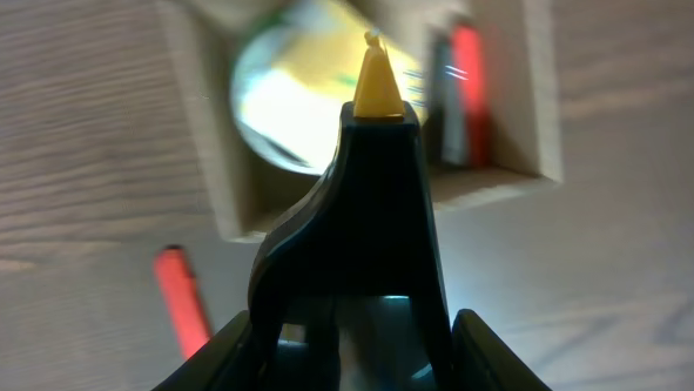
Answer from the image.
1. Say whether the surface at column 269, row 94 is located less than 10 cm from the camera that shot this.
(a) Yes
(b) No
(b) No
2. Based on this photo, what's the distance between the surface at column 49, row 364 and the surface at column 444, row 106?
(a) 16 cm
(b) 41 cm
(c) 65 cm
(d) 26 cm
(b) 41 cm
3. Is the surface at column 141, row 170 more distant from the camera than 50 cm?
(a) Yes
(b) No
(b) No
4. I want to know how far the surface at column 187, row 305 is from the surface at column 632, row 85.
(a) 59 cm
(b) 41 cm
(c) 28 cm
(b) 41 cm
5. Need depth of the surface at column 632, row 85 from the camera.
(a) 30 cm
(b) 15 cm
(a) 30 cm
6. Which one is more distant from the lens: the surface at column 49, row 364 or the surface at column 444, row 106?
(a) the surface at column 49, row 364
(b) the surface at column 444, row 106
(a) the surface at column 49, row 364
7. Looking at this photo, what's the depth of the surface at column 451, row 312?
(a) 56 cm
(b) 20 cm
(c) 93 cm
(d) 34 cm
(d) 34 cm
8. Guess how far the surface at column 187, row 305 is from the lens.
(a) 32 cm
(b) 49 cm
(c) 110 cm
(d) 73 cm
(a) 32 cm
